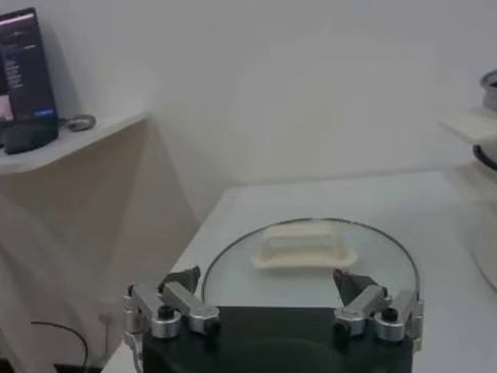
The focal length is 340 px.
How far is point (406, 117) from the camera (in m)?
0.659
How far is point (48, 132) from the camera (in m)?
0.585
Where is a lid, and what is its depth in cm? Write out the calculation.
Position in the image: (272, 269)
Opposite edges: (212, 263), (413, 263)
Apparent span = 413 - 212 = 201 px
True span: about 28.2 cm
Depth = focal length * true span / apparent span = 340 * 28.2 / 201 = 47.7 cm
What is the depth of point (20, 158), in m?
0.514
